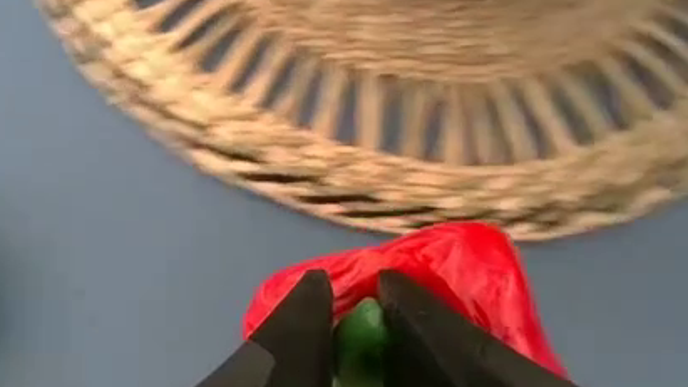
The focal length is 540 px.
Operator: Compute the depth of the red toy pepper located at x=467, y=282 in camera coordinates. Roughly is fine. Reply in plain English.
Robot: The distance between the camera and the red toy pepper located at x=467, y=282 comes out to 11 cm.
Operator: Find the real distance, not the image one, between the surface at x=51, y=312 and the red toy pepper located at x=467, y=282. Roughly is fine. Reply in plain English.
Robot: The Euclidean distance from the surface at x=51, y=312 to the red toy pepper located at x=467, y=282 measures 16 cm.
Operator: camera to the surface at x=129, y=126 distance pls
Roughly is fine. Reply in plain English.
Robot: From the lens, the surface at x=129, y=126 is about 22 cm away.
Operator: Which has the larger depth value, the surface at x=51, y=312 or the surface at x=402, y=84? Reply in plain English.
Robot: Of the pair the surface at x=51, y=312 and the surface at x=402, y=84, the one farther out is the surface at x=402, y=84.
Operator: what is distance of the surface at x=218, y=223 to the camera
Roughly is fine. Reply in plain English.
Robot: The camera sees the surface at x=218, y=223 at a depth of 21 cm.
